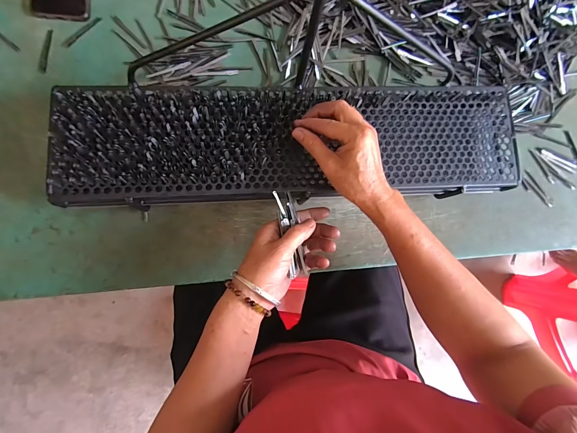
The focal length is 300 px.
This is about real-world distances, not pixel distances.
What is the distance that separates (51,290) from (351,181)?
1.344 ft

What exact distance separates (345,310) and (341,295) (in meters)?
0.023

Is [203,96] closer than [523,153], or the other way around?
[203,96]

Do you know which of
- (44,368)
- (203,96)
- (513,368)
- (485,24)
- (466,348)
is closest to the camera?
(513,368)

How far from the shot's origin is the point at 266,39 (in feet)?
1.541

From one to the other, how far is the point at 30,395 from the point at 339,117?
123.8 centimetres

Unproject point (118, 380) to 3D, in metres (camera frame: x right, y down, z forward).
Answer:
(-0.545, 0.525, 0.964)

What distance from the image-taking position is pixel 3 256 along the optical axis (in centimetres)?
39.3

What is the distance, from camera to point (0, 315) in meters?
0.931

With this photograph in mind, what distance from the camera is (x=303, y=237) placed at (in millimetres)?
331

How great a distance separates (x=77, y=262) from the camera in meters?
0.406

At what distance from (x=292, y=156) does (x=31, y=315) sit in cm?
106.9

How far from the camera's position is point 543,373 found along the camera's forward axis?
0.894 feet

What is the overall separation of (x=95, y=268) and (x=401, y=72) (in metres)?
0.546

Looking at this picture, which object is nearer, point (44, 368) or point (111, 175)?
point (111, 175)

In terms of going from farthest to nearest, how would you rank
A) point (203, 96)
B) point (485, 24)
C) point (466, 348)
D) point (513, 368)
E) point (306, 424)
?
point (485, 24), point (203, 96), point (466, 348), point (513, 368), point (306, 424)

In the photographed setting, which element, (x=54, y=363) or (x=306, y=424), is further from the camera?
(x=54, y=363)

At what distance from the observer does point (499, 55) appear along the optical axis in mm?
498

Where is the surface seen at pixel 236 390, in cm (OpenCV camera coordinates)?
(-5.4, 17.9, 31.0)

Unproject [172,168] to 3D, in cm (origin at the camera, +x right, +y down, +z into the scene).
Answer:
(-13.9, -5.7, 36.0)

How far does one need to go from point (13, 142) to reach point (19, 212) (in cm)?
10.1

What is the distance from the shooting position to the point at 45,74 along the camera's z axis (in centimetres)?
42.8

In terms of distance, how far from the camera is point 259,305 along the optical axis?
0.307 metres
